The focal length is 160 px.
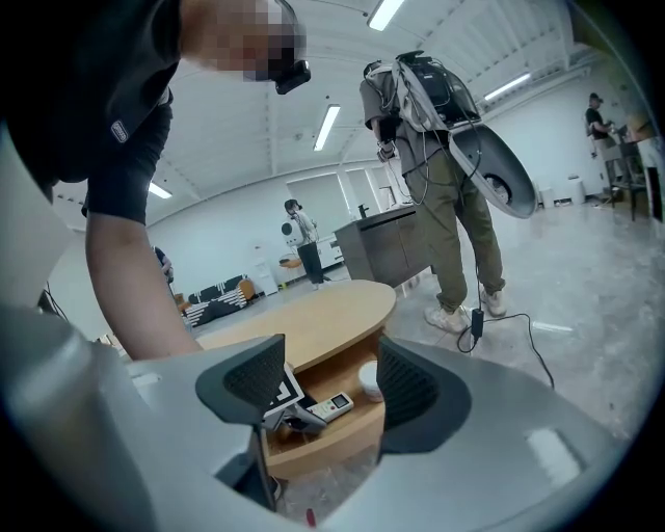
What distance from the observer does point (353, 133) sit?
3.047m

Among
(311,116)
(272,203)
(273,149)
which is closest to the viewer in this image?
(311,116)

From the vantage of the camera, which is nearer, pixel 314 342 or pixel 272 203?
pixel 314 342

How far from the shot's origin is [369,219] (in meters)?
1.182

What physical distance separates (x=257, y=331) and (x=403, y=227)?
1.330m

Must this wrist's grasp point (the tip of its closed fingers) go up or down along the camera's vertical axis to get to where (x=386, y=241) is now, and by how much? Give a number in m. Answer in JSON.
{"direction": "up", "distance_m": 0.216}

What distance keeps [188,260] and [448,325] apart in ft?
15.322

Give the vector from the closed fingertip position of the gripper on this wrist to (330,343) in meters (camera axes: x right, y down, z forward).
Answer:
(0.008, 0.135, 0.232)

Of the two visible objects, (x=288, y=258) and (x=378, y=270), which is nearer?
(x=378, y=270)

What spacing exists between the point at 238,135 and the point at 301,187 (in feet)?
6.800

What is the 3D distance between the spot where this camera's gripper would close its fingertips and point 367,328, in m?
0.278

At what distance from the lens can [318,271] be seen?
2452mm

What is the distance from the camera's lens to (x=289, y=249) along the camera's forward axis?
147.78 inches

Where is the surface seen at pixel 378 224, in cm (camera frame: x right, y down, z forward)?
(38.8, -29.6, 122.1)

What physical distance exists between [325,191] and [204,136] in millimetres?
3073

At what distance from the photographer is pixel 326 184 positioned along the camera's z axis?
4134mm

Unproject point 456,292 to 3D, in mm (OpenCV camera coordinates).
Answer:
(663, 162, 691)

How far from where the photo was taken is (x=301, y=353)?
1.080ft

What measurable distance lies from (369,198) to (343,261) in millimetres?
2238

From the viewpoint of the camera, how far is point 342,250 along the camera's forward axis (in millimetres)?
1552

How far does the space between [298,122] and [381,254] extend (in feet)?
9.144

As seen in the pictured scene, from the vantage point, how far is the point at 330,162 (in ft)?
12.667

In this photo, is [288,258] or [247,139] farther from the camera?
[288,258]

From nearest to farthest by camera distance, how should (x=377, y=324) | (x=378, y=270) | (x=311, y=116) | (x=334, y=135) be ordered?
1. (x=377, y=324)
2. (x=378, y=270)
3. (x=311, y=116)
4. (x=334, y=135)

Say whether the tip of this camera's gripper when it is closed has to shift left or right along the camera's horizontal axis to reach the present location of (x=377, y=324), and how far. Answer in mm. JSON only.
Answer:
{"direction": "right", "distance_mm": 120}

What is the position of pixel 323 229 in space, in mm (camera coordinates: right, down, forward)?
(-177, -855, 4078)

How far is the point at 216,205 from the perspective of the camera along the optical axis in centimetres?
320.1
